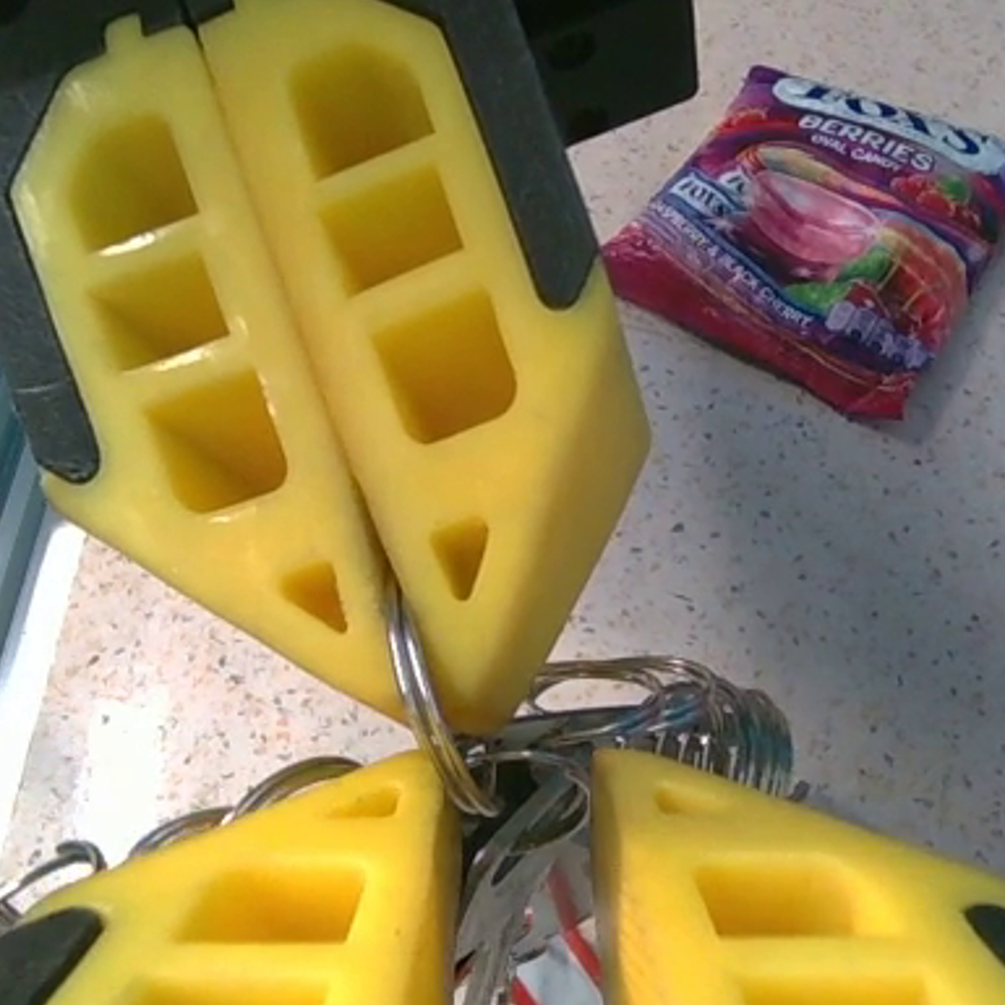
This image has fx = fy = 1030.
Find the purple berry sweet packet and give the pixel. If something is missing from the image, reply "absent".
(x=820, y=244)

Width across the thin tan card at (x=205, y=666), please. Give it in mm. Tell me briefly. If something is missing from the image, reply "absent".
absent

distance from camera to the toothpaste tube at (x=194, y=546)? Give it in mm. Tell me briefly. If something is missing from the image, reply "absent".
absent

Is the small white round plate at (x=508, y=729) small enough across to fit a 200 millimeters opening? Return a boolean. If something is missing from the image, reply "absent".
absent

